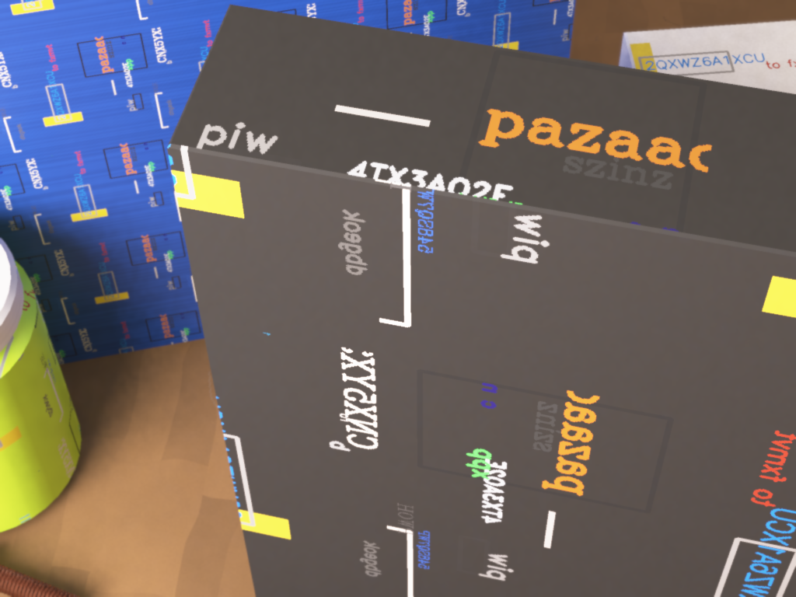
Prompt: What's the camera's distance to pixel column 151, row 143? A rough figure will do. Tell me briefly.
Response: Measured from the camera, pixel column 151, row 143 is 22in away.

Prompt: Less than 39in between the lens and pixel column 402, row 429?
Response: yep

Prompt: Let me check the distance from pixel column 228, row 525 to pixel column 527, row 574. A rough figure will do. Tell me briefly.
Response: The real-world distance between pixel column 228, row 525 and pixel column 527, row 574 is approximately 6in.

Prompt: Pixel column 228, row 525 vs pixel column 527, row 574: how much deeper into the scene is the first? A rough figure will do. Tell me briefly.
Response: The range offset of pixel column 228, row 525 beyond pixel column 527, row 574 is 4in.

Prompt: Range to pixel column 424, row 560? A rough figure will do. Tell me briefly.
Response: Looking through the camera, pixel column 424, row 560 is about 20in away.

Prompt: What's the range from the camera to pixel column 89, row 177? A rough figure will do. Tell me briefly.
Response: Seen from the camera, pixel column 89, row 177 lies at a depth of 22in.

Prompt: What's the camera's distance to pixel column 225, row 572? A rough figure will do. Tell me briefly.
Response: Pixel column 225, row 572 sits 24in from the camera.

